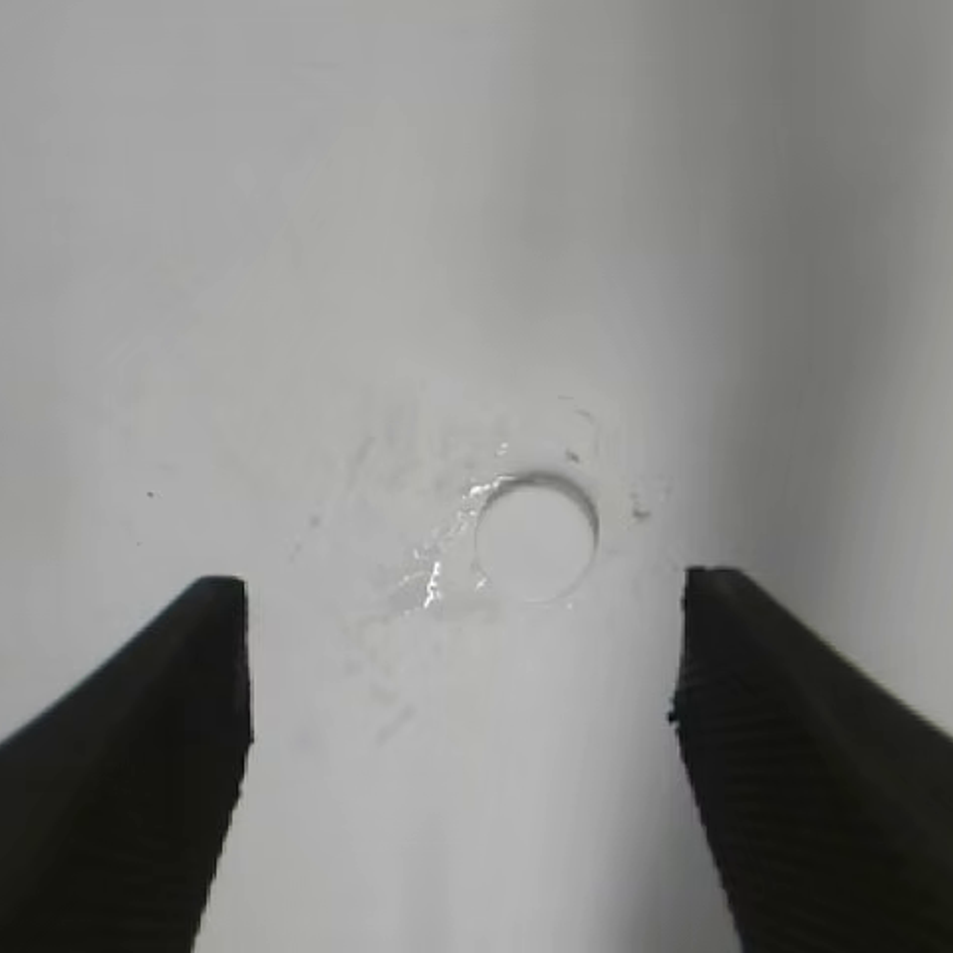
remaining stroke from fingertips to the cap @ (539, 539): 17.5 cm
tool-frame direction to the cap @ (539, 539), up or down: Down
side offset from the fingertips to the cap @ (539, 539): Right by 2.7 cm
